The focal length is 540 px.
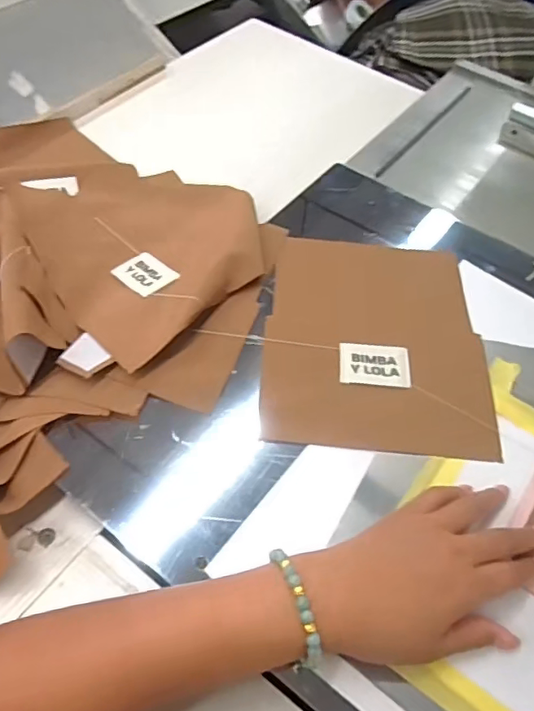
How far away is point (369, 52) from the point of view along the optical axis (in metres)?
0.891

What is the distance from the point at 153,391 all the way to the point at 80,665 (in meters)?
0.196

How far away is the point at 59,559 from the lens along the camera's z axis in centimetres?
38.1

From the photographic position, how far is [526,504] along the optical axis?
0.399 meters

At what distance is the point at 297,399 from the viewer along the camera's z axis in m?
0.439

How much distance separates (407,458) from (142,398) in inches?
8.28

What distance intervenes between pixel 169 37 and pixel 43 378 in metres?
0.883

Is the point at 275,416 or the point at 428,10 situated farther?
the point at 428,10

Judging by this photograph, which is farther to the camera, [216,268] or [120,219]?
[120,219]

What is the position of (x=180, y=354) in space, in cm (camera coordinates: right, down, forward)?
(-7.2, -0.1, 45.0)

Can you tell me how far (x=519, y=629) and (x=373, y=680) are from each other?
0.334ft

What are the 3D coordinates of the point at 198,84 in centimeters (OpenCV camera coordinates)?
(-9.2, -36.5, 73.1)

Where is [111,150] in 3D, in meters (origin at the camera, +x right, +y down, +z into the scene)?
(-0.183, -0.240, 0.638)

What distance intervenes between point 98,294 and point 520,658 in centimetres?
42.5

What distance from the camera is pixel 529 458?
1.377 feet

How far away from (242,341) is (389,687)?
10.74 inches

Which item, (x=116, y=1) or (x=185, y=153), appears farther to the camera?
(x=116, y=1)

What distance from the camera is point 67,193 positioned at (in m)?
0.571

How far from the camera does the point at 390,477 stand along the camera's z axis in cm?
40.8

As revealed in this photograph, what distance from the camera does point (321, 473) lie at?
411mm

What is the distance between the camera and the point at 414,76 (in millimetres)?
840

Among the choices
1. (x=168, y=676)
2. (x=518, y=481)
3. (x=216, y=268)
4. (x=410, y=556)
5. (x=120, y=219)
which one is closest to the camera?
(x=168, y=676)

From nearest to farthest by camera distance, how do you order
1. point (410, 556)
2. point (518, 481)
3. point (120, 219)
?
point (410, 556)
point (518, 481)
point (120, 219)
